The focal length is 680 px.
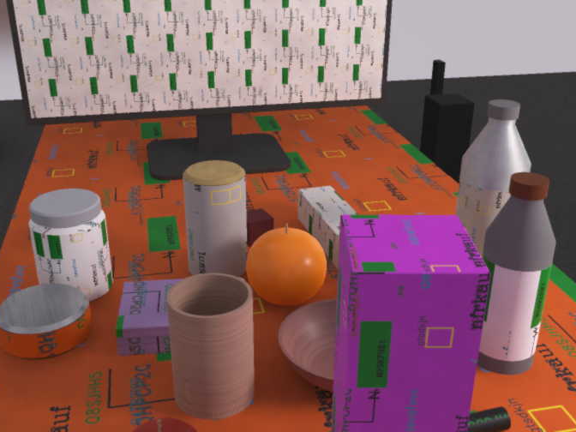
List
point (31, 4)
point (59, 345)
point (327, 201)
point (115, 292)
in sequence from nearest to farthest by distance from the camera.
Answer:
point (59, 345) → point (115, 292) → point (327, 201) → point (31, 4)

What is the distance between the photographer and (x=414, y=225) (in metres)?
0.406

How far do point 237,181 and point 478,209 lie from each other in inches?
9.78

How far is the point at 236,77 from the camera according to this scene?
3.456ft

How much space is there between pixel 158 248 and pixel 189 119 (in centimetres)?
53.3

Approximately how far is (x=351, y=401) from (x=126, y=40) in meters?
0.757

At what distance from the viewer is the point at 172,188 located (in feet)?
3.239

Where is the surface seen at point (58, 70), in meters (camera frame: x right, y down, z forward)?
(-0.336, -0.213, 0.989)

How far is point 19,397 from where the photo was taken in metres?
0.569

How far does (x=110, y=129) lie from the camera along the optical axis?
48.91 inches

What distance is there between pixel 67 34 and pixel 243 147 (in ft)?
1.057

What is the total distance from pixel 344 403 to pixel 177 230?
1.662 ft

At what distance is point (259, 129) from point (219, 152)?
0.163 meters

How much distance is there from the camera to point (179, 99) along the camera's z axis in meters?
1.047

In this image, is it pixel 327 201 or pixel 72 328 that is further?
pixel 327 201

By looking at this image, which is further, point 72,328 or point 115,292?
point 115,292

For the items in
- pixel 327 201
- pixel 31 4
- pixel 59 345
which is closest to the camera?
pixel 59 345

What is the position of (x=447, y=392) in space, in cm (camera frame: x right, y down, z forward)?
(9.1, 10.0, 38.7)

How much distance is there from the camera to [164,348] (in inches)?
24.55

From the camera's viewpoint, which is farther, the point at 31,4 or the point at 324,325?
the point at 31,4

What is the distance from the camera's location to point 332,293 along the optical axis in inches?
28.50

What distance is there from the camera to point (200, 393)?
53.6 cm

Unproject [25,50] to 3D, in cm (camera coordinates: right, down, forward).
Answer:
(-37.7, -23.8, 96.7)
